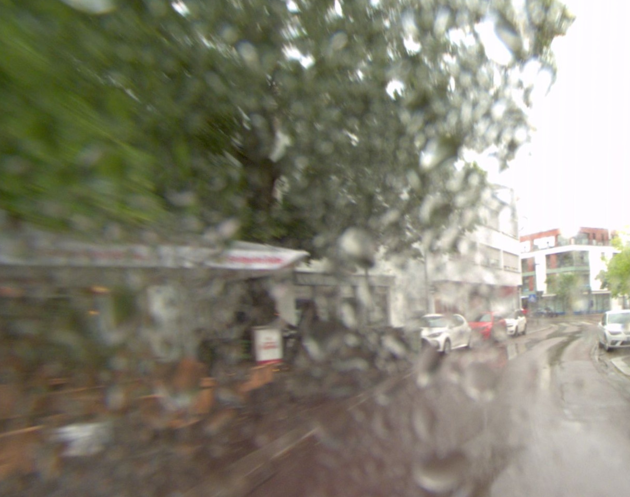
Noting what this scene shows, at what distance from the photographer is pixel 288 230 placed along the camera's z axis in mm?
11249

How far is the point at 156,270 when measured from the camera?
6.76m

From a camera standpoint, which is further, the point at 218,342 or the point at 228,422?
the point at 218,342

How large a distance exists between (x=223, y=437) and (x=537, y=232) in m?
72.0

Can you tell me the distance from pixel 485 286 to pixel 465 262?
6.54m

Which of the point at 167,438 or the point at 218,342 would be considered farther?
the point at 218,342

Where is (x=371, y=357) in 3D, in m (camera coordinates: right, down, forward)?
(1.81, 3.40, 14.79)

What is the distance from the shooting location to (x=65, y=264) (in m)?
6.27

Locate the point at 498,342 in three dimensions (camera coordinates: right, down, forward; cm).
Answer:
(847, 420, 2036)

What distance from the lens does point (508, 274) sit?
32864mm

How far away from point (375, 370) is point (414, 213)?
4483 mm

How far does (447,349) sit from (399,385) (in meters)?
6.12

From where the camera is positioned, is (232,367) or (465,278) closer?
(232,367)

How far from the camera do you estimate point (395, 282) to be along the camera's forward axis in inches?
832

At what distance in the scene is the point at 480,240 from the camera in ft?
94.1

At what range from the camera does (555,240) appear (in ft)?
209

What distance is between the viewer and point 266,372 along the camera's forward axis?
30.1 feet

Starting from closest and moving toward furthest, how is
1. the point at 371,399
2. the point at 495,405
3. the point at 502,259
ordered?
the point at 495,405 < the point at 371,399 < the point at 502,259

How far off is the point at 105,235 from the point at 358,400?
223 inches

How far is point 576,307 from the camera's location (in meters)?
57.4

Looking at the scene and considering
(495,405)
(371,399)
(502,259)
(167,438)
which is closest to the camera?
(167,438)

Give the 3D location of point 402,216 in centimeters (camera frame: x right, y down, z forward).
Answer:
(238, -84, 1267)

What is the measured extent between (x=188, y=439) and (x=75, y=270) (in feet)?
7.72
